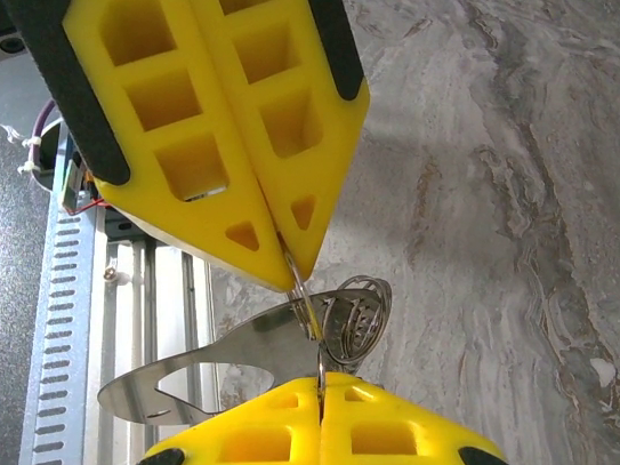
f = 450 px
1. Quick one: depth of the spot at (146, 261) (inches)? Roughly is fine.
14 inches
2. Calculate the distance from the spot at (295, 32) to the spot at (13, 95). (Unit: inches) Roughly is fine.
18 inches
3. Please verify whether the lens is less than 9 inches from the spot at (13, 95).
no
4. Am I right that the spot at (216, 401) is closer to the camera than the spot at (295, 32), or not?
no
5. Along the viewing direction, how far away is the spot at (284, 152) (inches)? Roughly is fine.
4 inches
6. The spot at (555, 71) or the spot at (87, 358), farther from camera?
the spot at (555, 71)
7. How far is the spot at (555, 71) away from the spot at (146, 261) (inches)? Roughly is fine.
19 inches
